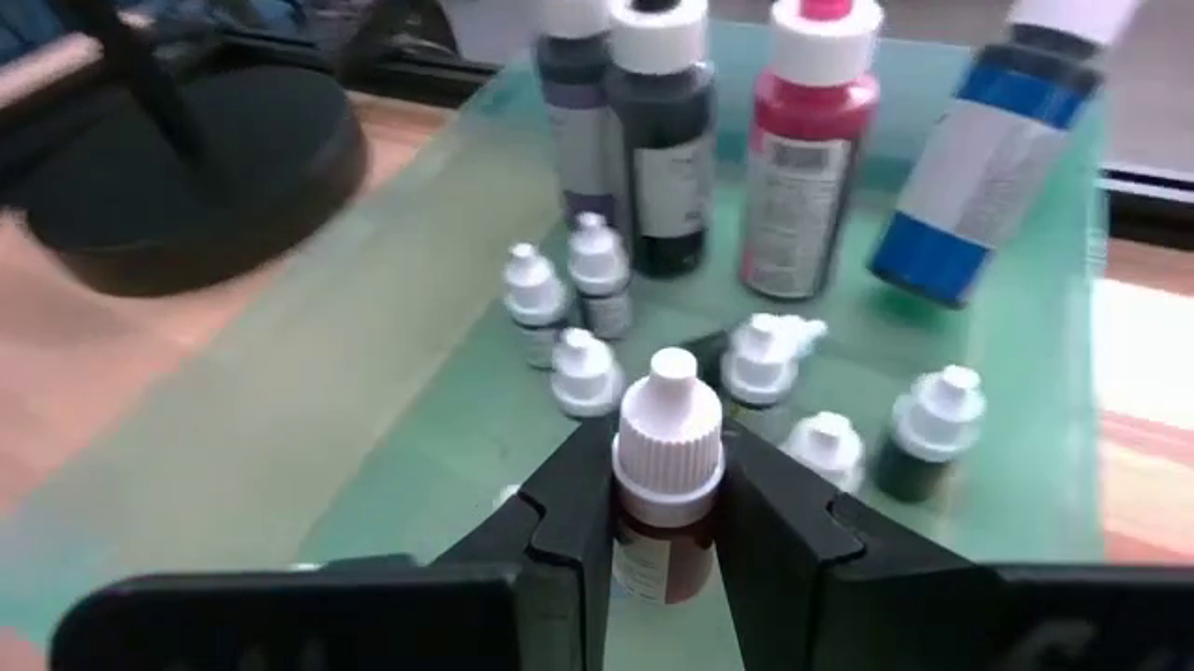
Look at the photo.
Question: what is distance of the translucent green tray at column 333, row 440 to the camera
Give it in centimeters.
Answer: 20.7cm

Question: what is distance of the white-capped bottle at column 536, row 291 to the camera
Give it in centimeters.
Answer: 18.4cm

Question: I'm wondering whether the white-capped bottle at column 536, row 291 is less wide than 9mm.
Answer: No

